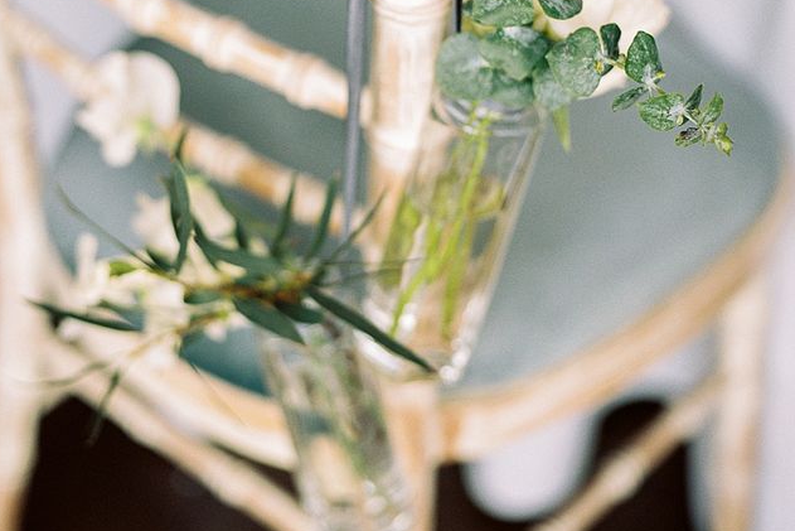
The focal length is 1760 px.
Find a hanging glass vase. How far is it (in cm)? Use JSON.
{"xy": [451, 231], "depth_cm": 81.3}
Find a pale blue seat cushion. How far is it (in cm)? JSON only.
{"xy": [568, 206], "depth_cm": 99.5}
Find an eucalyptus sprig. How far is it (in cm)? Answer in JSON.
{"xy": [238, 275], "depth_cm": 81.3}
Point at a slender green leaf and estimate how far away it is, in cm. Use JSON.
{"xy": [367, 327], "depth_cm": 75.6}
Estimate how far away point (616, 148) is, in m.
1.01
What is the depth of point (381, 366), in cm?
90.0
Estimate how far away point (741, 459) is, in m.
1.25
